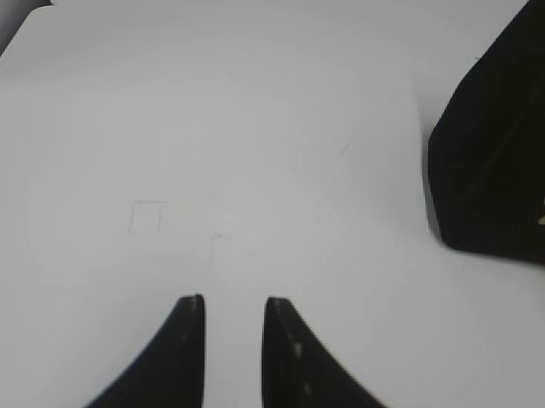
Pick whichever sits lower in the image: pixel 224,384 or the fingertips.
pixel 224,384
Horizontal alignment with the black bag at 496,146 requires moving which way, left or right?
right
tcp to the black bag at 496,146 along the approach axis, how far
approx. 206 millimetres
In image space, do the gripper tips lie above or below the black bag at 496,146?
below
